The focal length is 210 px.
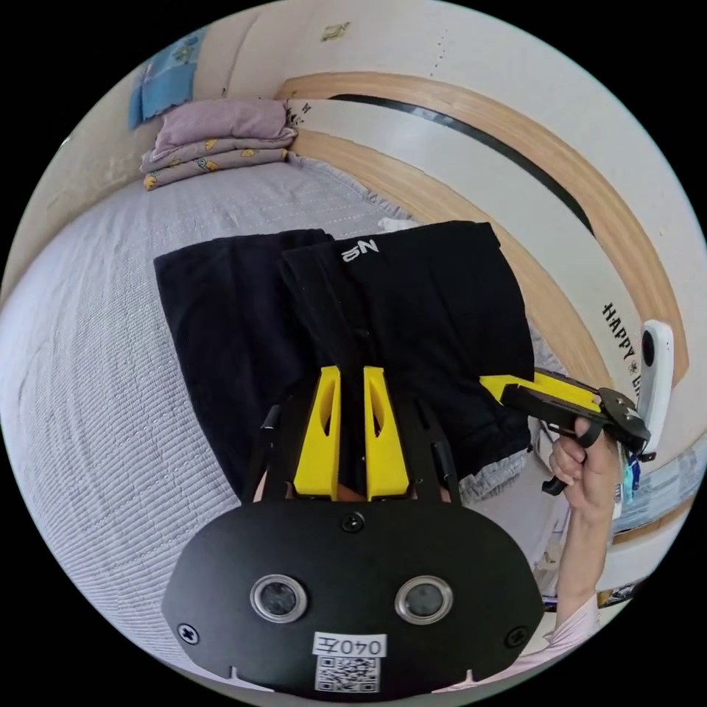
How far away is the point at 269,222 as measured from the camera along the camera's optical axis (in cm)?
49.0

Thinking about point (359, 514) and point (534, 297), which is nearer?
point (359, 514)

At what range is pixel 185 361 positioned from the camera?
0.198 meters

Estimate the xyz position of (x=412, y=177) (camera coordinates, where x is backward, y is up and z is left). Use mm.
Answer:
(-521, 618, -190)

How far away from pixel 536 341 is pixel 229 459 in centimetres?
75.4

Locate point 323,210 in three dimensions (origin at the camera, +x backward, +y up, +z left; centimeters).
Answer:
(-57.4, 49.4, 10.8)

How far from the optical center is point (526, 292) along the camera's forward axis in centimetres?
46.0

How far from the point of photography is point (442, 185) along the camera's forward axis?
0.482 metres

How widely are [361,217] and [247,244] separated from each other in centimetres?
44.4

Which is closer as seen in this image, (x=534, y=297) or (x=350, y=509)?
(x=350, y=509)

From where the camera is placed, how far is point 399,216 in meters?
0.620

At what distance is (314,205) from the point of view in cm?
57.8

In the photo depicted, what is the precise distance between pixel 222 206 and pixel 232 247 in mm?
452

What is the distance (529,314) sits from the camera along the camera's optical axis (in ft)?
1.570

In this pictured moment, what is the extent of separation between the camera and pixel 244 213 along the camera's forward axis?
48.7 cm

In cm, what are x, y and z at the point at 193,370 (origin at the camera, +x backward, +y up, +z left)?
(-19.8, -1.2, 19.0)

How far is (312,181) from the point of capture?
0.676m

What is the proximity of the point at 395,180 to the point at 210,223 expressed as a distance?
2.050 feet

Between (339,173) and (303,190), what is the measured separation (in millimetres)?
190

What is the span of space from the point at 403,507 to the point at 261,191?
3.046ft
